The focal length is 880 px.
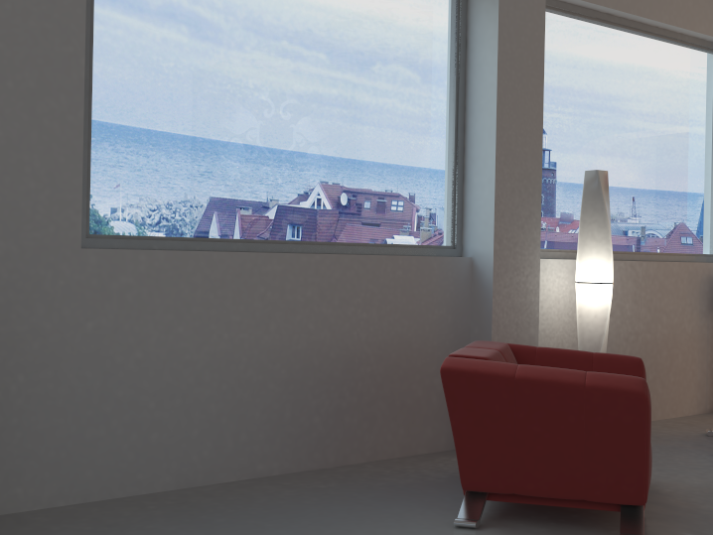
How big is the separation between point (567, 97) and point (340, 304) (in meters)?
2.40

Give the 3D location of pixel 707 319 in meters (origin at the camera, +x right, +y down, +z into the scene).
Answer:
(2.79, 0.41, 6.86)

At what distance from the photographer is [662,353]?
6562 mm

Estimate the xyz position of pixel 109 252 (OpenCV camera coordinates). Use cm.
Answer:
(-117, -7, 429)

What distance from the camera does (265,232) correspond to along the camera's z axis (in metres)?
4.88

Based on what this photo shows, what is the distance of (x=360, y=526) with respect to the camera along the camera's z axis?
12.8ft

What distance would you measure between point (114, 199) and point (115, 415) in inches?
41.5

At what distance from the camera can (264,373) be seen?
187 inches

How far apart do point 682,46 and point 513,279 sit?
280cm

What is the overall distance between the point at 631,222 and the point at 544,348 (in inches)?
85.3

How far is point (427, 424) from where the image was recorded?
211 inches

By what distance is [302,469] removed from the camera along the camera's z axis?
4.89 metres

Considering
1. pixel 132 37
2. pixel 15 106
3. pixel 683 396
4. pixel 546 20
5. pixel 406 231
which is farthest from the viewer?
pixel 683 396

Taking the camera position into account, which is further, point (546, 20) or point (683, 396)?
point (683, 396)

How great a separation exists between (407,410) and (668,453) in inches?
66.2

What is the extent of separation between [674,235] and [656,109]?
1.00 m

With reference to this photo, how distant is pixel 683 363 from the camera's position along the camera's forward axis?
22.0 ft

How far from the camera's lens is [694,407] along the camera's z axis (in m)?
6.79

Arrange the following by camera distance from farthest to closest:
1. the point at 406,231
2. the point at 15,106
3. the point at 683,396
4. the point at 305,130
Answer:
the point at 683,396 > the point at 406,231 > the point at 305,130 > the point at 15,106

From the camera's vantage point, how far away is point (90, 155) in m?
4.34

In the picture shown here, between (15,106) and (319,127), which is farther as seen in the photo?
(319,127)

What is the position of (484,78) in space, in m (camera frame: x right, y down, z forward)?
(0.80, -1.18, 5.44)
